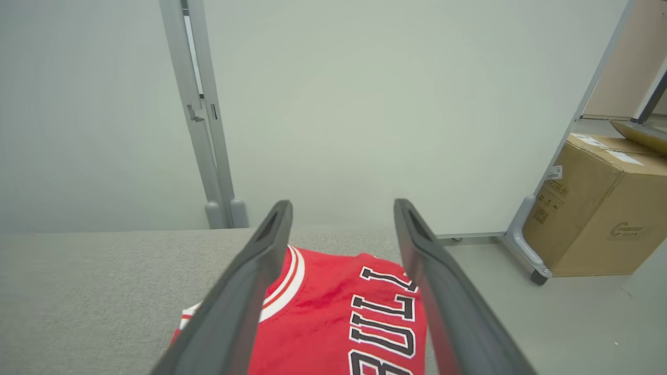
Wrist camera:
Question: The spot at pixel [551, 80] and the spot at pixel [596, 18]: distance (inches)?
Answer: roughly 4.6 inches

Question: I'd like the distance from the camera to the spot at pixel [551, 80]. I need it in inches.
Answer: Maybe 18.9 inches.

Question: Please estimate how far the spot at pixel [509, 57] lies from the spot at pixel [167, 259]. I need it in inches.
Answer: roughly 24.8 inches

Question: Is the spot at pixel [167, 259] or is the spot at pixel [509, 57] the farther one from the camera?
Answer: I'd go with the spot at pixel [509, 57].

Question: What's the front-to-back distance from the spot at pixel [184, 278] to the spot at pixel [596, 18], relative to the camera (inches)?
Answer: The gap is 5.8 inches.

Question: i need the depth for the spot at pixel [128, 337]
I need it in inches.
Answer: Close to 8.5 inches.

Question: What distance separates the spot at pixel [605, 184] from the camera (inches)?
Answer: It's 24.9 inches away.

